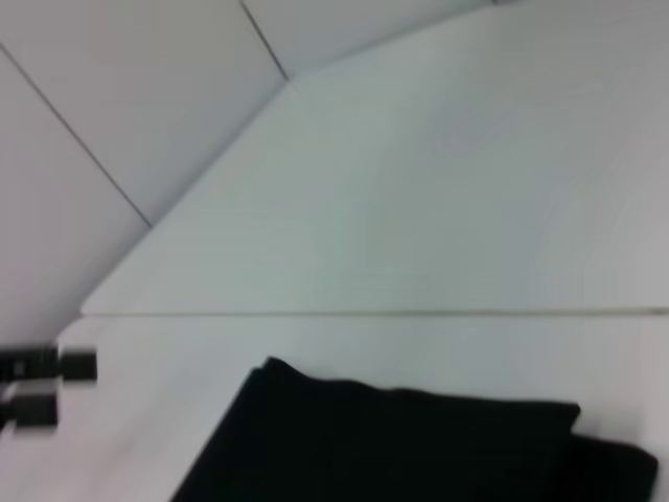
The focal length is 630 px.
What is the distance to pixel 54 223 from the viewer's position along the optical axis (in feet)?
2.838

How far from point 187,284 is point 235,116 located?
0.447m

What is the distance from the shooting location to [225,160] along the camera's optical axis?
1.011 meters

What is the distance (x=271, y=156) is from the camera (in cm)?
91.5

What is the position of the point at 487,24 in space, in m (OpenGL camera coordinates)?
(0.200, 0.311, -0.870)

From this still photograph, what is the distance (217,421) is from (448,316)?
0.200 meters

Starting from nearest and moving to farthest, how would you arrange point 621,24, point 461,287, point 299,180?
point 461,287
point 621,24
point 299,180

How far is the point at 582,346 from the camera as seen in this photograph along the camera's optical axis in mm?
376

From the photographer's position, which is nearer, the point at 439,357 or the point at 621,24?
the point at 439,357

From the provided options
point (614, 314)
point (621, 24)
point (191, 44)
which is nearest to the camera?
point (614, 314)

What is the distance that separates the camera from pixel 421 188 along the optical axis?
2.027ft

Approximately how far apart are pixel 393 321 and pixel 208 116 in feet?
2.211

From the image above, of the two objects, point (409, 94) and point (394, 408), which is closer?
point (394, 408)

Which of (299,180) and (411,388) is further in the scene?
(299,180)

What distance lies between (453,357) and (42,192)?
65.5 cm

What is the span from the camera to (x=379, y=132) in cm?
77.5

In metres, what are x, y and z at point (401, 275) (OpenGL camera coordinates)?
(0.051, -0.019, -0.524)

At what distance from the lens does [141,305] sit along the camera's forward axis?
2.466 ft

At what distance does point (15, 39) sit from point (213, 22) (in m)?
0.325

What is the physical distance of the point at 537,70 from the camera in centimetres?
68.6

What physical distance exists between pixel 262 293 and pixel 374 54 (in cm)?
55.3

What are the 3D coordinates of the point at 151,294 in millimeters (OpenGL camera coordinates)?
(-227, -50, -761)

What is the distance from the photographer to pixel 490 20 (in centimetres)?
87.7
